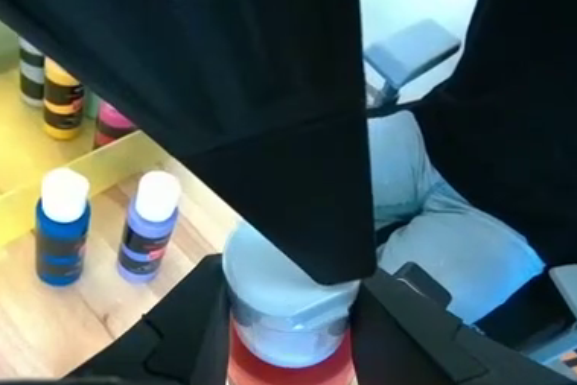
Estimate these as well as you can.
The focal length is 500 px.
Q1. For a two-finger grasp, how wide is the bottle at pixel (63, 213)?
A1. 1.3 inches.

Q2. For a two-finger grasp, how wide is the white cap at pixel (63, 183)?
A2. 1.1 inches.

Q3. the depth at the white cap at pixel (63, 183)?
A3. 11.8 inches.

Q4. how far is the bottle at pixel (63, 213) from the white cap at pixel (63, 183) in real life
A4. 0.8 inches.

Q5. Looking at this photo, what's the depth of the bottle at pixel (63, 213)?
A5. 12.0 inches.

